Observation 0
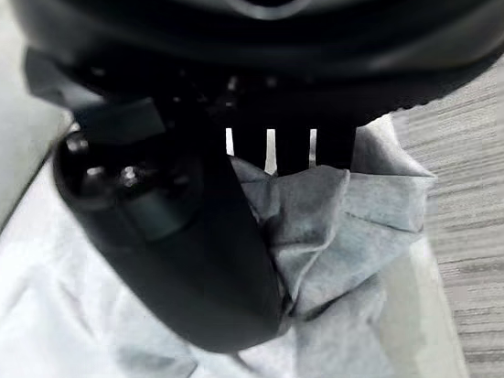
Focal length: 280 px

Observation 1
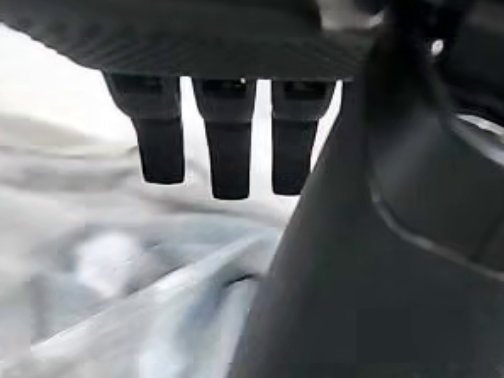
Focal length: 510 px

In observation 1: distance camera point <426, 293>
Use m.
0.061 m.
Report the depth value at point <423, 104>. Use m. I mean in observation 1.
0.055 m.
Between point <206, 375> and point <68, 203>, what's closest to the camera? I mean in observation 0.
Point <68, 203>.
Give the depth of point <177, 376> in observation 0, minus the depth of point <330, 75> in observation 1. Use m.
0.084 m.
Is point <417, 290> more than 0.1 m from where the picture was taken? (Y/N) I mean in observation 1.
N.
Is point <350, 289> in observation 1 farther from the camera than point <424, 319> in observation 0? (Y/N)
N.
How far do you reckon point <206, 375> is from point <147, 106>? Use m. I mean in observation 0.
0.151 m.
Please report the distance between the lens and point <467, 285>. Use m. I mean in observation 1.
0.059 m.
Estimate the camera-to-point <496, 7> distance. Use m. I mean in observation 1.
0.052 m.
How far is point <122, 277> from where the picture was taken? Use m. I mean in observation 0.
0.074 m.
